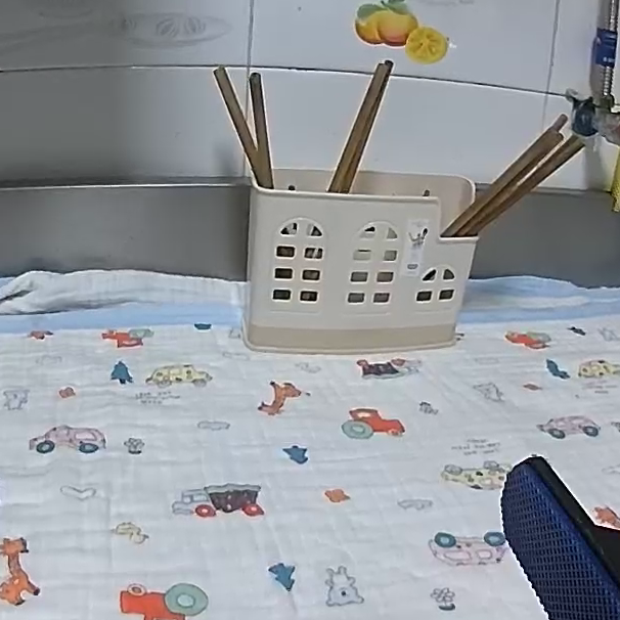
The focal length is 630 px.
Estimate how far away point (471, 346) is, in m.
0.559
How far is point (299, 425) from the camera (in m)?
0.444
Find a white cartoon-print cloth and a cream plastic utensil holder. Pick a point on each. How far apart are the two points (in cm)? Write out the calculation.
White cartoon-print cloth: at (250, 608), depth ≈ 29.9 cm
Cream plastic utensil holder: at (357, 271), depth ≈ 50.8 cm
Gap in the image plane ≈ 20.0 cm
Depth gap = 50.8 - 29.9 = 20.9 cm
Distance = √(gap in the image plane² + depth gap²) = √(20.0² + 20.9²) = 28.9 cm
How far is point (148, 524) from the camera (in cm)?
35.0
